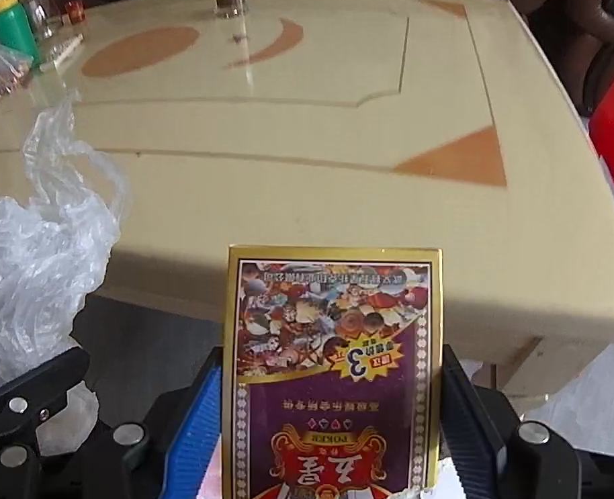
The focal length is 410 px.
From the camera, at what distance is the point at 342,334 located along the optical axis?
0.108 meters

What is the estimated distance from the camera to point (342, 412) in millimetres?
103

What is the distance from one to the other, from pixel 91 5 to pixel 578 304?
1910mm

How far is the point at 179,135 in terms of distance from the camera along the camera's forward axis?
1.305 feet

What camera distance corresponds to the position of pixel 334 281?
0.369 ft

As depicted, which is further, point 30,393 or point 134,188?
point 134,188

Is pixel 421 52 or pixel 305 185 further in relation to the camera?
pixel 421 52

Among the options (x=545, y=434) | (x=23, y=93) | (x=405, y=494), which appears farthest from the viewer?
(x=23, y=93)

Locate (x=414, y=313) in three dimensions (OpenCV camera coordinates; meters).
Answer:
(0.029, 0.017, 0.109)

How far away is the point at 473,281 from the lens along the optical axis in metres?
0.262

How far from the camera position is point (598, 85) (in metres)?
1.090

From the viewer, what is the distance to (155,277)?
314 millimetres

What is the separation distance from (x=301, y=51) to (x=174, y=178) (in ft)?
0.929

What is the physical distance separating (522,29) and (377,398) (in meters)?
0.734

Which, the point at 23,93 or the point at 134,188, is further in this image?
the point at 23,93

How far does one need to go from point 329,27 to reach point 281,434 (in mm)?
615

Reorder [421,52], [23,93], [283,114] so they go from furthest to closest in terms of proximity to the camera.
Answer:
[23,93]
[421,52]
[283,114]

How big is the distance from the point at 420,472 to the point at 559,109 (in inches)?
18.32

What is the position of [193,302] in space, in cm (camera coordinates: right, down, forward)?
(-9.3, 4.3, 32.8)

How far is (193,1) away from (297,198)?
70.9 cm

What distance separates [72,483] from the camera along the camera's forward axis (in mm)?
66

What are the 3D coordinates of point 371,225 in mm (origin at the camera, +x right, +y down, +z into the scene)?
(47, -17, 300)

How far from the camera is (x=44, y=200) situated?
0.141 meters
